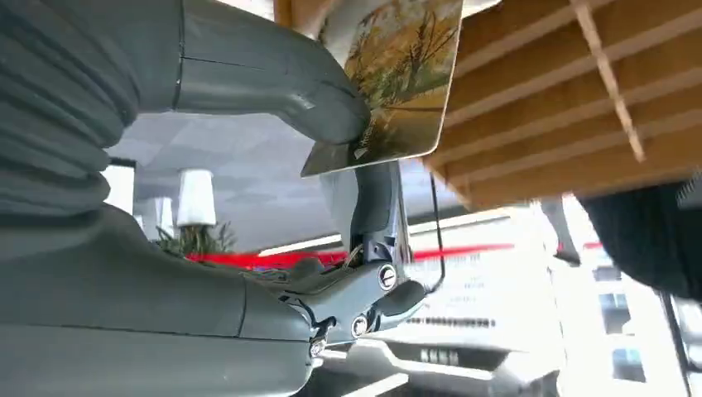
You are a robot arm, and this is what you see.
The 3D distance between the spot at pixel <546, 126> and the spot at pixel <516, 174> comes to 5.6 centimetres.
Comparing the spot at pixel <532, 62> and the spot at pixel <533, 165>, the more distant object is the spot at pixel <533, 165>.
Comparing the spot at pixel <524, 65> and the spot at pixel <116, 162>, the smaller distance from the camera belongs to the spot at pixel <524, 65>.
The spot at pixel <516, 174> is more remote from the camera than the spot at pixel <546, 126> by 5.1 centimetres.
